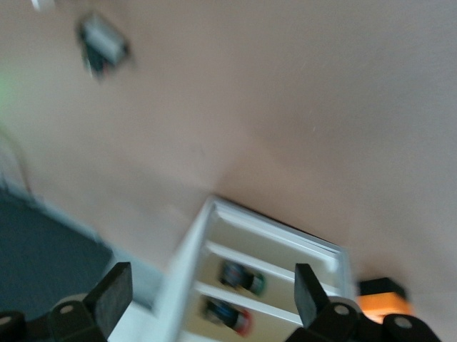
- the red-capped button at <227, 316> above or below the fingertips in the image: Below
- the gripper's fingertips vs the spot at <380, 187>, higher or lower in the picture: Lower
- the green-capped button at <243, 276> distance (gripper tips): 33.3 cm
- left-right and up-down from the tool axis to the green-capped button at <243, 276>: Right by 3.1 cm / down by 14.1 cm
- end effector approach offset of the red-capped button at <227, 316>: 24.1 cm
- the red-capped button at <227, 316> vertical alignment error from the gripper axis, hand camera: Down by 17.8 cm
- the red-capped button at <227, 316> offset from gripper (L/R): Right by 0.5 cm
